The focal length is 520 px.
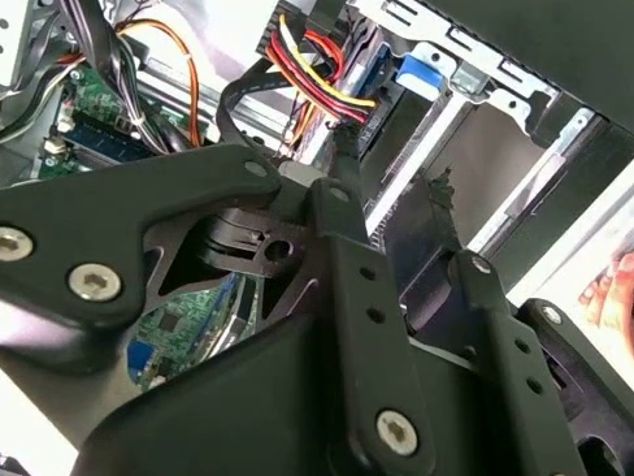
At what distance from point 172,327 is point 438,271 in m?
0.38

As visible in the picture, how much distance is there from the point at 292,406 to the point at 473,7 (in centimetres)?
14.5

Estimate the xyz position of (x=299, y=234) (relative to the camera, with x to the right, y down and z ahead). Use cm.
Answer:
(-0.4, -0.1, 11.1)

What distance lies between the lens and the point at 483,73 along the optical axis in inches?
7.59

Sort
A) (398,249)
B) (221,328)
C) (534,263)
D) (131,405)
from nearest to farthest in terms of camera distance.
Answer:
(131,405) < (398,249) < (534,263) < (221,328)

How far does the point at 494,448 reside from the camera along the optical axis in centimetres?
7.6

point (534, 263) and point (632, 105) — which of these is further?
point (534, 263)

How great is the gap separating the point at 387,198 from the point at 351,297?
0.473 feet

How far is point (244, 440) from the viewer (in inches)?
2.47

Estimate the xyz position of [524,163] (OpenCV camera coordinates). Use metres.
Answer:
(0.099, -0.036, 0.241)

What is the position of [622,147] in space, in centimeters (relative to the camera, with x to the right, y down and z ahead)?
(11.3, -3.3, 18.3)

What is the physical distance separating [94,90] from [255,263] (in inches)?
11.45

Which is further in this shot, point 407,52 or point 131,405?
point 407,52

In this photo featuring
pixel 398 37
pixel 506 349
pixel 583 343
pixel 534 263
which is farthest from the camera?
pixel 534 263

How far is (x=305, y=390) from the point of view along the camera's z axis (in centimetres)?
7.3

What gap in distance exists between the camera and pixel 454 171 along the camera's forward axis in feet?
1.07

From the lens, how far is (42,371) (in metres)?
0.07

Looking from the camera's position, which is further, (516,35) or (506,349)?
(516,35)

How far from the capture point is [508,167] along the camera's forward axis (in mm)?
255

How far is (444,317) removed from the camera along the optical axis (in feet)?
0.37

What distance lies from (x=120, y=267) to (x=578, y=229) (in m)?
0.41

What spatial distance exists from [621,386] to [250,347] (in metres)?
0.08

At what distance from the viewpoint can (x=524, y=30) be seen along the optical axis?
165mm
